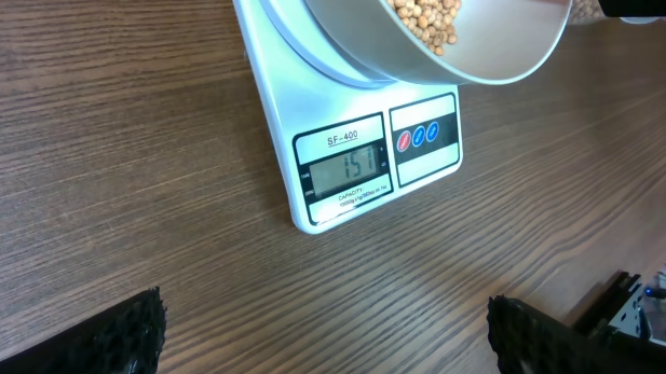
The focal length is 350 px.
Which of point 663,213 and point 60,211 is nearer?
point 60,211

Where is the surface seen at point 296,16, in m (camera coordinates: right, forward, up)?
(-0.018, 0.174, 0.085)

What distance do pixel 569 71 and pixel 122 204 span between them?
45.1cm

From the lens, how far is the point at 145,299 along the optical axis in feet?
0.286

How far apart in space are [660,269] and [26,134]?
0.803m

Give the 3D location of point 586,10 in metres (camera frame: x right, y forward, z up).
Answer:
(0.246, 0.335, 0.172)

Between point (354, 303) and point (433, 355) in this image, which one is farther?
point (433, 355)

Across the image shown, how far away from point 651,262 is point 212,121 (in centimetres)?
69.1

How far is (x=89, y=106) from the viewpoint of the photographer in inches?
6.39

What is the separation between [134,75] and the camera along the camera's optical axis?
6.74 inches

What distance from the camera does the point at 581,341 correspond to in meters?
0.068

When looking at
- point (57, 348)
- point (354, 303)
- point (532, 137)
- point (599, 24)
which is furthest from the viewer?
point (599, 24)

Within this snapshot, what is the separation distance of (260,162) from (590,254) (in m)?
0.445

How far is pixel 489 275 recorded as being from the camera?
326 mm

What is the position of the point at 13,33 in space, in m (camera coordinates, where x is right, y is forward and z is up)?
(-0.135, 0.148, 0.065)

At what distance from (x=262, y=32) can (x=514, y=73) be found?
0.125 meters

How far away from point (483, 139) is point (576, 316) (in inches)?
11.10

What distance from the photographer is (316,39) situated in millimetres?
180

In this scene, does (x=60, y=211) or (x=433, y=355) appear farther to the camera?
(x=433, y=355)

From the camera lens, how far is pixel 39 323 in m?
0.156

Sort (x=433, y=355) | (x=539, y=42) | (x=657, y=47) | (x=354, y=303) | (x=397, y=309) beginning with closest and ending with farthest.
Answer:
(x=539, y=42), (x=354, y=303), (x=397, y=309), (x=433, y=355), (x=657, y=47)

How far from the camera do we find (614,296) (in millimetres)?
447

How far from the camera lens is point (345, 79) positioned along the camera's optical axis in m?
0.197
